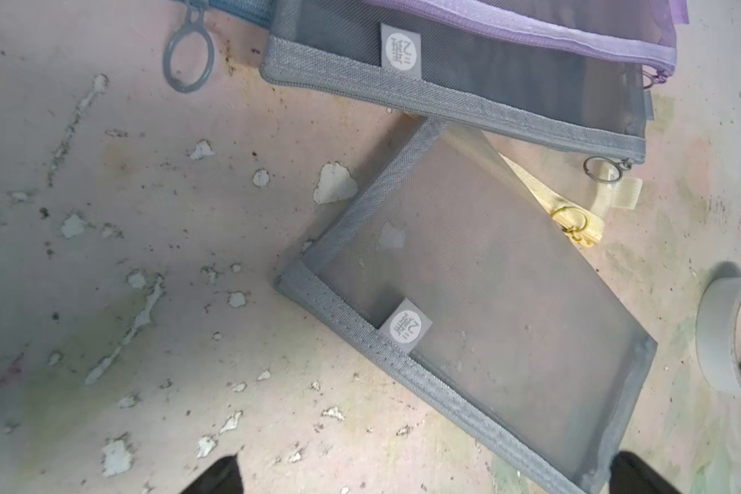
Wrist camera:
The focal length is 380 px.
Which way should the camera pan to bring the grey pouch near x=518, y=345 to the middle of the frame: right or left? Right
With sorted(objs, key=lambda o: o.x), would the grey pouch appear after or before a detection at the image's centre column? After
